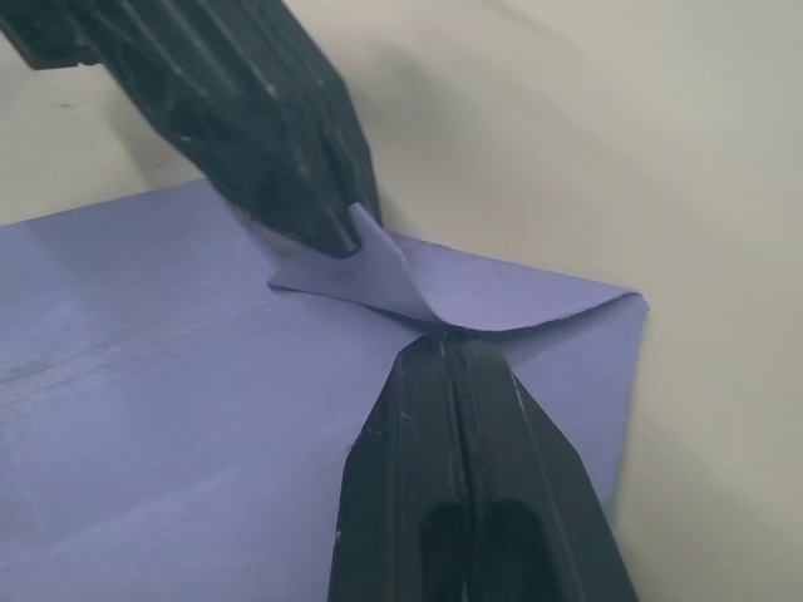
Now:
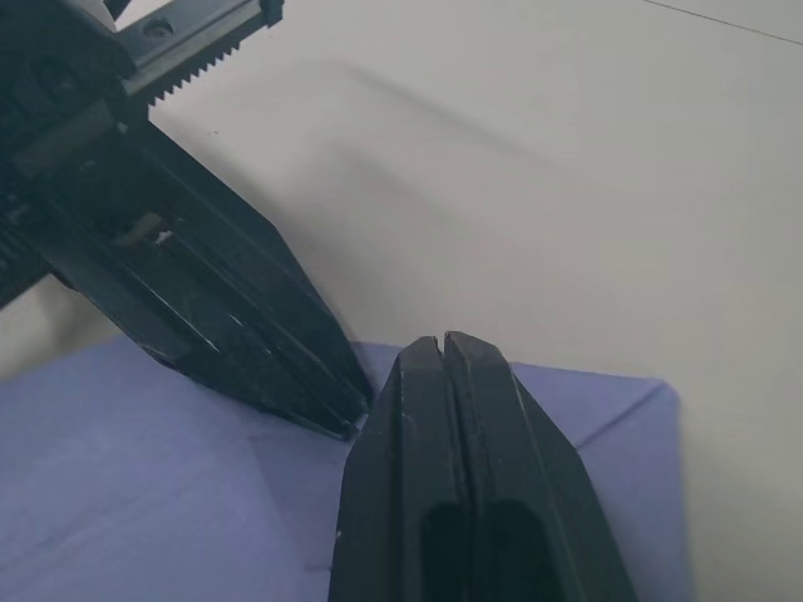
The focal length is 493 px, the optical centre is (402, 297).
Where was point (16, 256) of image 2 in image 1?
moved
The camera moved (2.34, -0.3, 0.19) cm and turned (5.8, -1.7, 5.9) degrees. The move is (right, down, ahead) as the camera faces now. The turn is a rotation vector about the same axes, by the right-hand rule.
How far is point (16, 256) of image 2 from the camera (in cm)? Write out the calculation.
In image 1: it moved, so can't triangulate
Estimated depth ~ 9.5 cm
